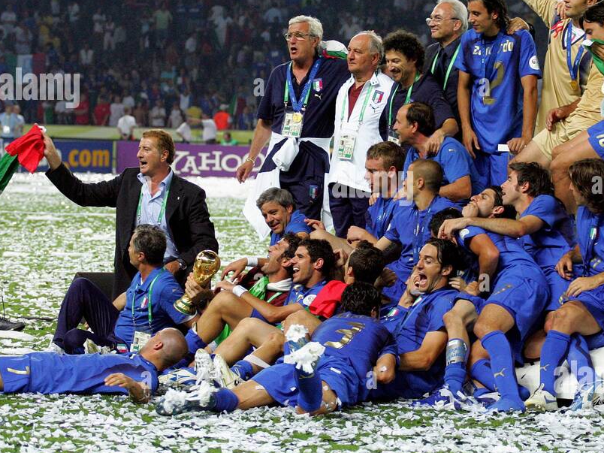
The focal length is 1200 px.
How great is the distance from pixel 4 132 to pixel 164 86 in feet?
14.4

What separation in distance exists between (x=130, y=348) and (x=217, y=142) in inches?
752

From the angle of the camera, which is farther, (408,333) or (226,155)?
(226,155)

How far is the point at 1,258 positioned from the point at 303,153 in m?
5.63

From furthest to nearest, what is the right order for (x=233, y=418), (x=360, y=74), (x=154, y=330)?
(x=360, y=74)
(x=154, y=330)
(x=233, y=418)

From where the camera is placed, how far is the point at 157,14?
29721mm

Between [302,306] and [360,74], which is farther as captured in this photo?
[360,74]

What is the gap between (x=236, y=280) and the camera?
769cm

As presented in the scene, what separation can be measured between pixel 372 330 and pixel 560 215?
149cm

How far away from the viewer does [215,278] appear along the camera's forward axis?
35.8 feet

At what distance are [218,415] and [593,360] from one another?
2101 mm

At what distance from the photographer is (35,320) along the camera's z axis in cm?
956

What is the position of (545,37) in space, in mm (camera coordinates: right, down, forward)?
(5465, -4263, 26754)

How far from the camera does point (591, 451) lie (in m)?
5.56

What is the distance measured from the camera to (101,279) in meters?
8.64

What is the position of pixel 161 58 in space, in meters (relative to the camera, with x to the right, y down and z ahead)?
(-3.40, -4.07, 29.40)

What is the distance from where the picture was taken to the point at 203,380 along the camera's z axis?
6.44m

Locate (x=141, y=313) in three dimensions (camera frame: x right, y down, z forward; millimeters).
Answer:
(-973, 530, 7373)

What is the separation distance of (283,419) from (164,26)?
24583 mm

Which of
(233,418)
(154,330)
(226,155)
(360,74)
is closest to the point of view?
(233,418)

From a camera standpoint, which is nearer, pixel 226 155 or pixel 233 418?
pixel 233 418

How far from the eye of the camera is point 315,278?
7.21m

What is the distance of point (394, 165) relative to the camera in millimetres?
7824
